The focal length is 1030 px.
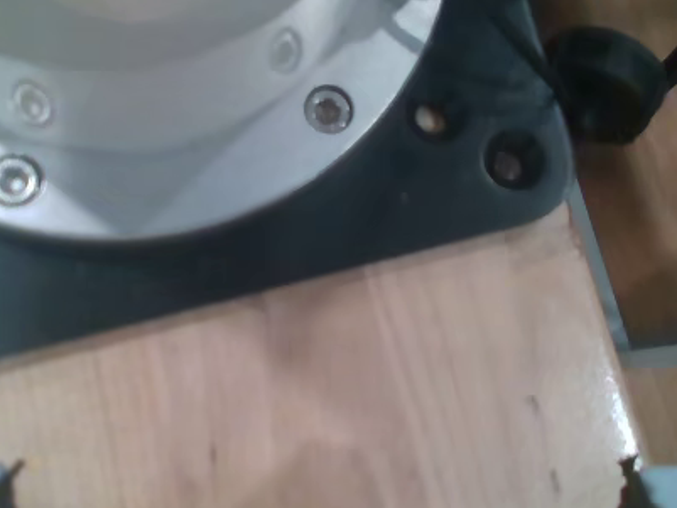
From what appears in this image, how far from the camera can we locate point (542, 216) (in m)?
0.205

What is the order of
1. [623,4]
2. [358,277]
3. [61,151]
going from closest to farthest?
[61,151], [358,277], [623,4]

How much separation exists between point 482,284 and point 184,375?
0.060m

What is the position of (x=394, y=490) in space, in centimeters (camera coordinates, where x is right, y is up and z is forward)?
(1.0, -4.4, 19.6)

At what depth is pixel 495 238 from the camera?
0.676 feet

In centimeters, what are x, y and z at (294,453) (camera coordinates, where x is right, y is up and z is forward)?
(-0.8, -3.7, 19.4)

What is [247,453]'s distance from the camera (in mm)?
193

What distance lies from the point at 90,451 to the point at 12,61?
79 mm

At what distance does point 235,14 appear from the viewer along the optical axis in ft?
0.454

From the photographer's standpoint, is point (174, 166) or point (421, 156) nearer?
point (174, 166)

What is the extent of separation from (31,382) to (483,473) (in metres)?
0.086

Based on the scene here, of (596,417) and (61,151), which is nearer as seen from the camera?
(61,151)

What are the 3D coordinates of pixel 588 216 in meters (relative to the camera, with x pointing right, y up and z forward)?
(0.275, 0.041, 1.132)

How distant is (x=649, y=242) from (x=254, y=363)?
1012mm

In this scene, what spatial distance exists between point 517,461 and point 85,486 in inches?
3.18

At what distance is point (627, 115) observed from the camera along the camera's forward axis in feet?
0.686

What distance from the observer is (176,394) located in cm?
19.2

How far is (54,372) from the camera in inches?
7.47

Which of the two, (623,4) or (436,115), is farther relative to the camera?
(623,4)

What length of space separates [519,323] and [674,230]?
1002 mm

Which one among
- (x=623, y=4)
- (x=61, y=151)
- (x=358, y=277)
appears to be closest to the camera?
(x=61, y=151)

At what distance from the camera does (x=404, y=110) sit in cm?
20.3

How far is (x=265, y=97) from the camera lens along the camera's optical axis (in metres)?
0.182
